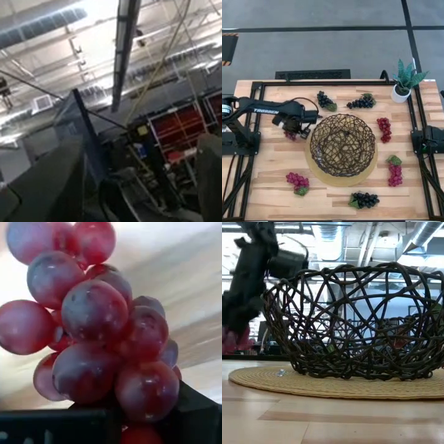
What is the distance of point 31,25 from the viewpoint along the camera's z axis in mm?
3844

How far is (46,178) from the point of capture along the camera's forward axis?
3.07 inches

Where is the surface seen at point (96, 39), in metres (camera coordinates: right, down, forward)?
(-0.197, -0.928, 5.218)

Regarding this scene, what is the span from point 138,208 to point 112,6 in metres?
3.480

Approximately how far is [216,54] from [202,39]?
27.8cm

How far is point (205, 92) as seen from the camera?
218.36 inches

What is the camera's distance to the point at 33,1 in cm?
405.4

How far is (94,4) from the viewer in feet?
12.666

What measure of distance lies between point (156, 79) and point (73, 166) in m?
5.440

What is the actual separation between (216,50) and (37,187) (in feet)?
18.833

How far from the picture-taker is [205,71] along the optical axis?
563.4 cm

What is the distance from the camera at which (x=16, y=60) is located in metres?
5.042

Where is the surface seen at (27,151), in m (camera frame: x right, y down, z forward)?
(-1.106, 0.521, 5.364)

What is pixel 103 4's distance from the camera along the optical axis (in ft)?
12.778

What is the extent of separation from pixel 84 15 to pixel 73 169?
155.48 inches

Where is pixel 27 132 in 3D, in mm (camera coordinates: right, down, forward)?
(-1103, 274, 5337)

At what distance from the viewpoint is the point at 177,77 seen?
18.183 ft
